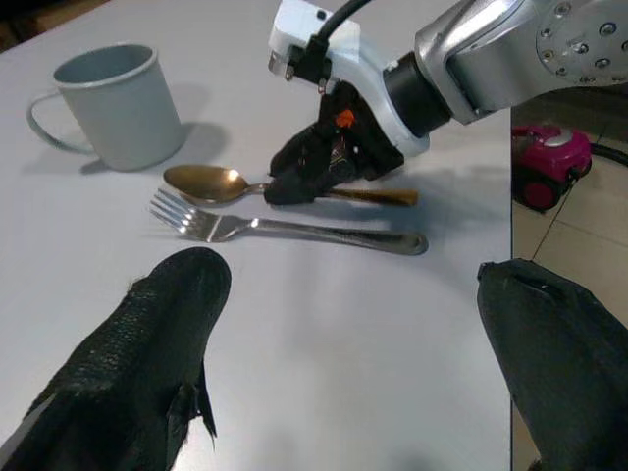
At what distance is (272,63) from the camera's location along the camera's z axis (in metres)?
0.202

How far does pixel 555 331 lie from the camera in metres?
0.072

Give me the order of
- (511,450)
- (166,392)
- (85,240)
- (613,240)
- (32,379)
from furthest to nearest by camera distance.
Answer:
(613,240) > (85,240) > (32,379) > (511,450) > (166,392)

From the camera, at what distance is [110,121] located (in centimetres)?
30.1

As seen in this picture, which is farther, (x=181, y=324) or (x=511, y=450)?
(x=511, y=450)

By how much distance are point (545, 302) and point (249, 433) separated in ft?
0.511

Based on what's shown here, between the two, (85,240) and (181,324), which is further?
(85,240)

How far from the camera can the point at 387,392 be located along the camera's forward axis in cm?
19.5

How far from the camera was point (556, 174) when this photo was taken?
3.560 feet

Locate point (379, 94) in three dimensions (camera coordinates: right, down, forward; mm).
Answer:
(33, -76, 210)

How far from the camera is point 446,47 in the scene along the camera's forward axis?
0.192 metres

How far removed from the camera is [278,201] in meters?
0.286

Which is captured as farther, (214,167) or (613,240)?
(613,240)

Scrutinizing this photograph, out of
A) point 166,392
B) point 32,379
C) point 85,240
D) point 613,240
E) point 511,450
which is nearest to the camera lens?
point 166,392

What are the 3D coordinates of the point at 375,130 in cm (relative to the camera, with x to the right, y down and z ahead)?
(3.4, -6.2, 22.9)

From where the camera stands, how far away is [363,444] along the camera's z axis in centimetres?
18.0

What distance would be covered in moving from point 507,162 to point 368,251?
0.140m

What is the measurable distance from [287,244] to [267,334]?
0.213 feet

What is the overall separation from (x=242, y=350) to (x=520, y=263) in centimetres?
16.3

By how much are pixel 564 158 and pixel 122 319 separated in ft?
4.092

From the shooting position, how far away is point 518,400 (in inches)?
3.23

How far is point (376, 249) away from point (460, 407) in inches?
4.07

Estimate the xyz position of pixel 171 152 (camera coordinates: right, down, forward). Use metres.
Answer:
(-0.126, -0.075, 0.347)
